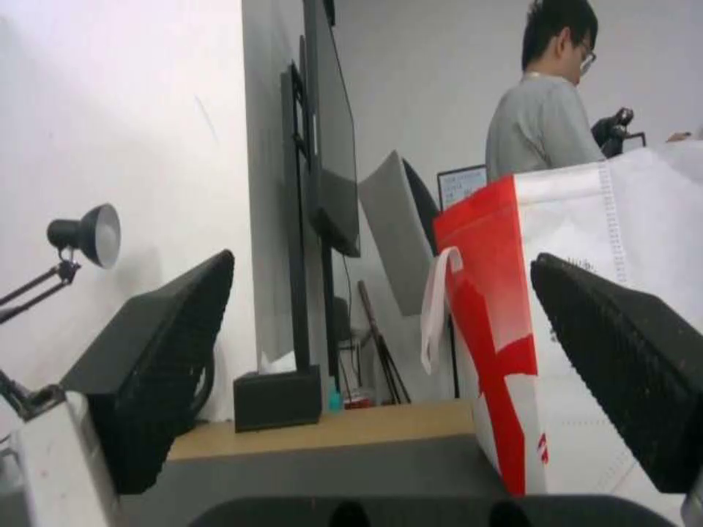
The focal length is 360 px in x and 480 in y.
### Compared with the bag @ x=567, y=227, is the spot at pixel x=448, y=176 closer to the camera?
no

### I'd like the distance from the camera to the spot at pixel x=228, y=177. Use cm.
101.7 centimeters

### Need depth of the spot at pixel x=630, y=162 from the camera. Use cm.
29.6 centimeters

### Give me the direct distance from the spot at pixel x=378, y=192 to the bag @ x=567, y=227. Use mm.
1680 millimeters

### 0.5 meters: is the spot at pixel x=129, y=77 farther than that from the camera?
yes

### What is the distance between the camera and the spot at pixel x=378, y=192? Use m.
1.959 meters

